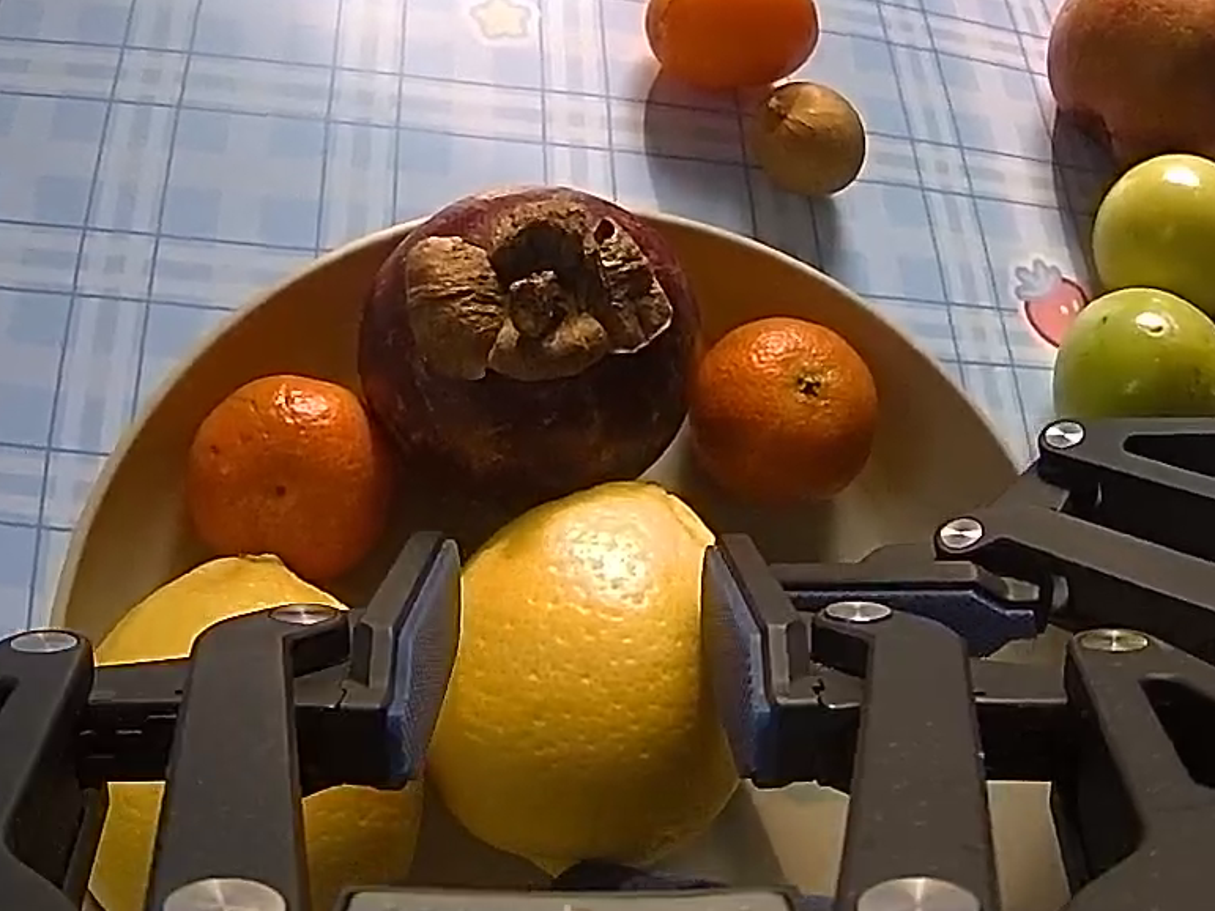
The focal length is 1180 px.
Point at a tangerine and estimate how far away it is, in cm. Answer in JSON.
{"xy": [733, 21], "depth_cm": 27.4}
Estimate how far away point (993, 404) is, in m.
0.271
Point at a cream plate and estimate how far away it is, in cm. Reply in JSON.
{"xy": [218, 368], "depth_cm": 20.2}
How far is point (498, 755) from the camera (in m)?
0.145
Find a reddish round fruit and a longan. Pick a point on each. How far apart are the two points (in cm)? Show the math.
Reddish round fruit: at (1159, 55), depth ≈ 28.5 cm
Longan: at (812, 139), depth ≈ 26.7 cm
Offset across the image ≈ 10.6 cm
Depth offset = 28.5 - 26.7 = 1.8 cm
Total distance = √(offset across the image² + depth offset²) = √(10.6² + 1.8²) = 10.8 cm
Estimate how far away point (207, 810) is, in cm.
7.1
